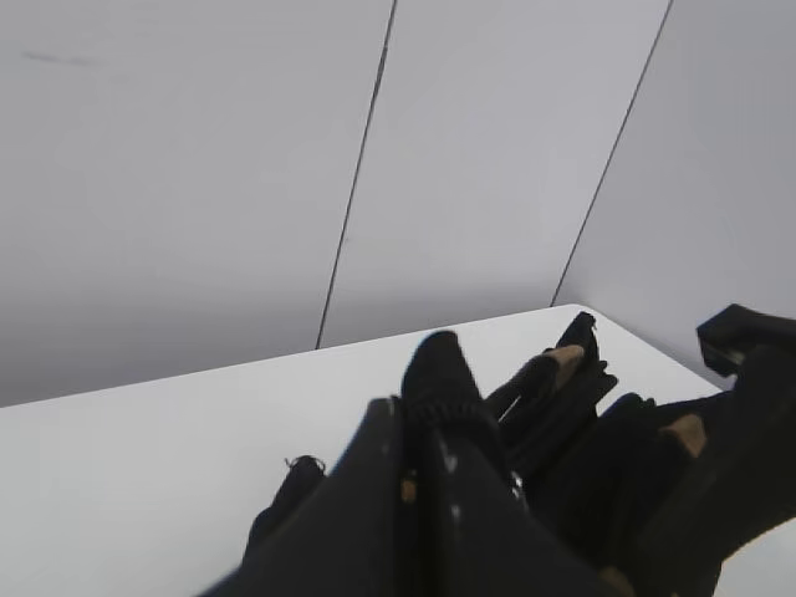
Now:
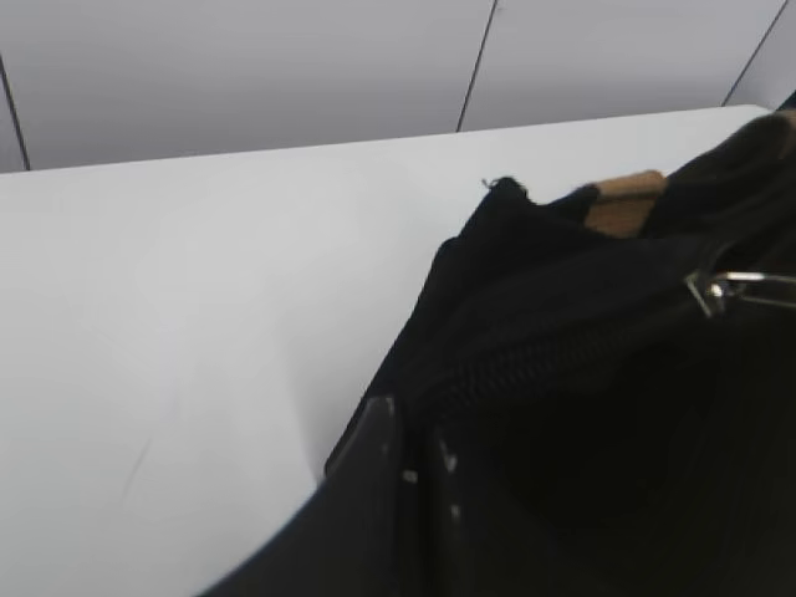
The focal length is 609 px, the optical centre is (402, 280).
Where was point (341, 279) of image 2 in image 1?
[191, 524]
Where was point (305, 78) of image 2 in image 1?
[164, 311]
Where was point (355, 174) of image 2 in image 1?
[211, 404]
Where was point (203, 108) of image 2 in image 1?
[53, 347]
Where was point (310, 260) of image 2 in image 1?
[158, 506]
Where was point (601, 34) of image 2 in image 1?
[438, 255]
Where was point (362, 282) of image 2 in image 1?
[214, 525]
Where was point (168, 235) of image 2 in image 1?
out of view
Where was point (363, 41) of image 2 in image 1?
[222, 274]
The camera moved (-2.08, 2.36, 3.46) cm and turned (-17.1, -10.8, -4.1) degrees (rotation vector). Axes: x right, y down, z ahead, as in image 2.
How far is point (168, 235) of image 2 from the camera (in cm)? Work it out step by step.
Same point in image 1: out of view, so can't triangulate
Depth by eye: about 38.9 cm
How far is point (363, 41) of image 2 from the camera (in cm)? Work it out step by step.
Same point in image 1: (222, 274)
Lens distortion: small
Without the rotation = (222, 274) rotated by (17.1, 10.8, 4.1) degrees = (344, 80)
Parallax in y = 80 - 41 = 39 px
Pixels from centre = 80 - 280 = -200 px
Depth = (focal length * move down - pixels from centre * move ahead) / parallax = (609 * 2.36 - (-200) * 3.46) / 39 = (1437.24 - (-692)) / 39 = 2129.24 / 39 = 54.6 cm
